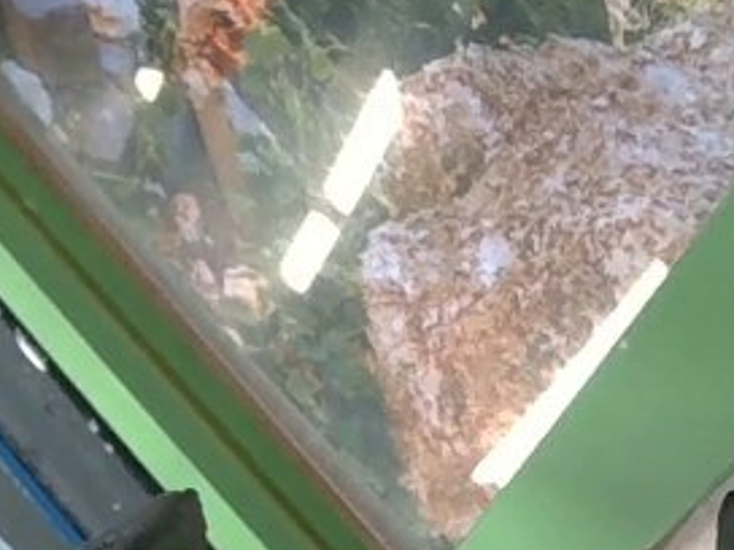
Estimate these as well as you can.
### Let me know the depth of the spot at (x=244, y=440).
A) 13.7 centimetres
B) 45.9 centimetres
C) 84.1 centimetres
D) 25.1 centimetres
D)

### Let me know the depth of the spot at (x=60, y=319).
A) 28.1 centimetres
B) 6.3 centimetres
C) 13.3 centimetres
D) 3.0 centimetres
A)

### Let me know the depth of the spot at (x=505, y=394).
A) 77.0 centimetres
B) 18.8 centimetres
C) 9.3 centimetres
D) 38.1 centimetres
B)

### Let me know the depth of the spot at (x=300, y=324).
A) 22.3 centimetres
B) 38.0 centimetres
A)

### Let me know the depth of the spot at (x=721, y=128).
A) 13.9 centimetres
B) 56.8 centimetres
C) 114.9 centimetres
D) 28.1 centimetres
A)

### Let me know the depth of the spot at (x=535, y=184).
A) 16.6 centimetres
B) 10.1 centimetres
A)

